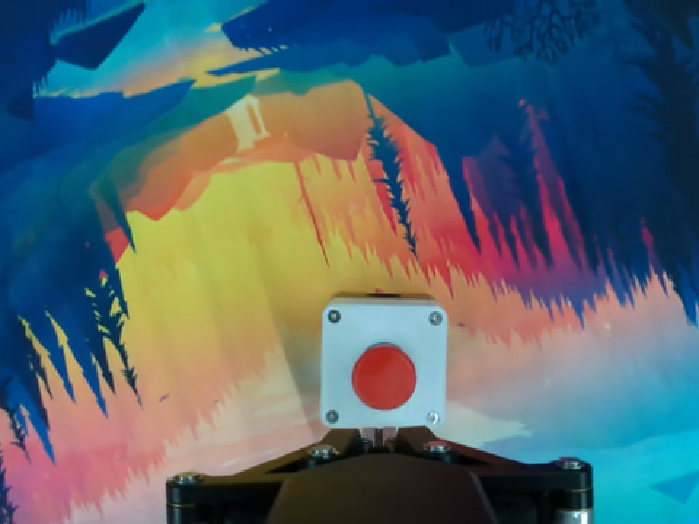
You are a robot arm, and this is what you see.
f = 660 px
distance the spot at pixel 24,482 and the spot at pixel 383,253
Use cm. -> 28.7 centimeters or so.
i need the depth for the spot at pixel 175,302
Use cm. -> I'd say 44.3 centimeters.
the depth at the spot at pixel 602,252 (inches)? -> It's roughly 16.9 inches from the lens.
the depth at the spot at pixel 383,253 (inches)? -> Somewhere near 17.2 inches.
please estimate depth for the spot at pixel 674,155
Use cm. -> About 42.4 centimeters from the camera.
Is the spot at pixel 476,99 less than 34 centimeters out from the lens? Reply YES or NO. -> NO
